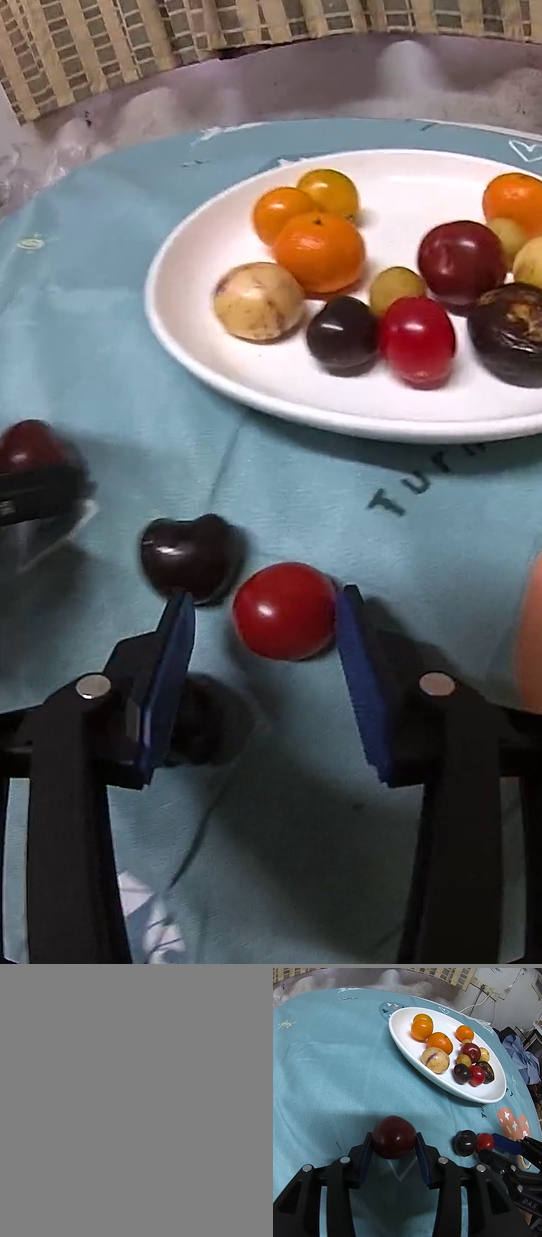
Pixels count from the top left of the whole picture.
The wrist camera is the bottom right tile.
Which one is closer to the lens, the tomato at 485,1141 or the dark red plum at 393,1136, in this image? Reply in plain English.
Weighing the tomato at 485,1141 against the dark red plum at 393,1136 for camera distance, the nearer is the dark red plum.
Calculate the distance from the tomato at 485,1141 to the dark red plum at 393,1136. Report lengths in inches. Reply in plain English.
The direct distance between the tomato at 485,1141 and the dark red plum at 393,1136 works out to 4.7 in.
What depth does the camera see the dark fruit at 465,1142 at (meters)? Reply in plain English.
The camera sees the dark fruit at 465,1142 at a depth of 0.123 m.
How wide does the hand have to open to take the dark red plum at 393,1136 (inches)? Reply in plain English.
The dark red plum at 393,1136 is roughly 1.5 in across.
